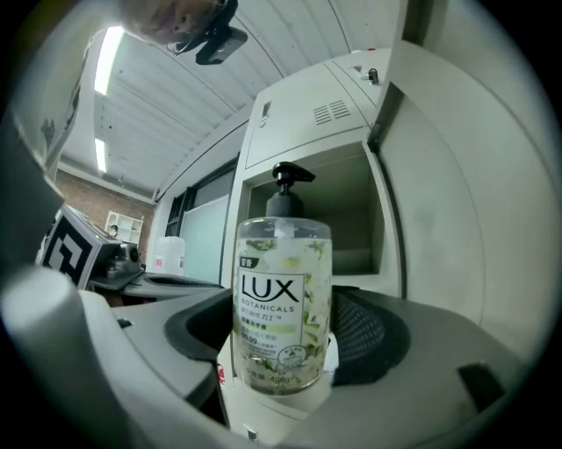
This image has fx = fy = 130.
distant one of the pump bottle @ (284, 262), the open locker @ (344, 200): open locker
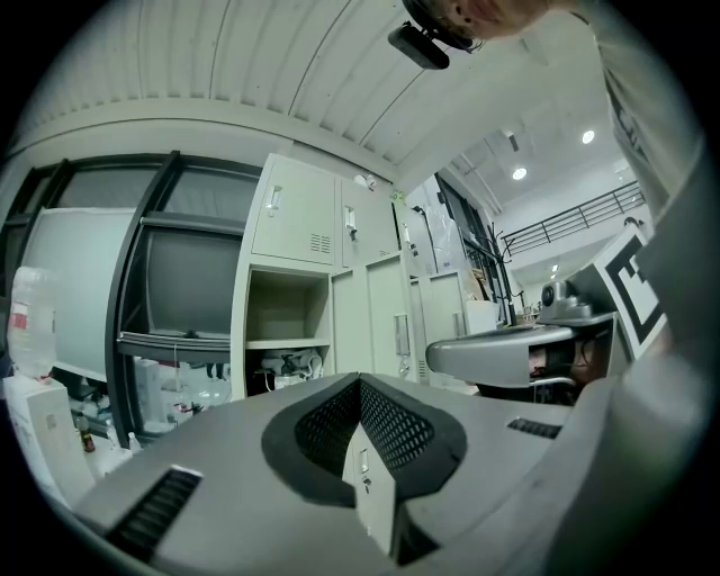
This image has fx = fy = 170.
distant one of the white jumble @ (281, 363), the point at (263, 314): point at (263, 314)
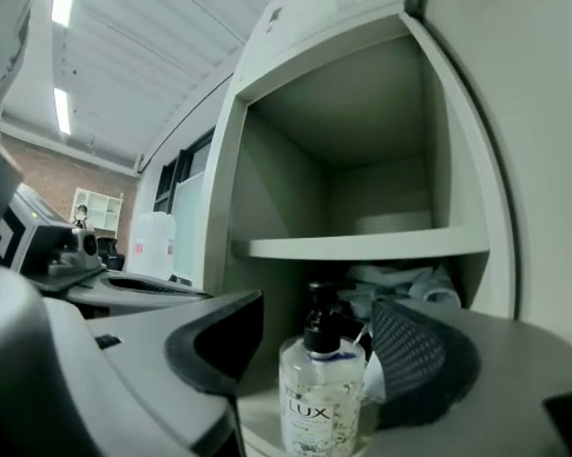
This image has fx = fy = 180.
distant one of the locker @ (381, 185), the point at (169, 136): point at (169, 136)
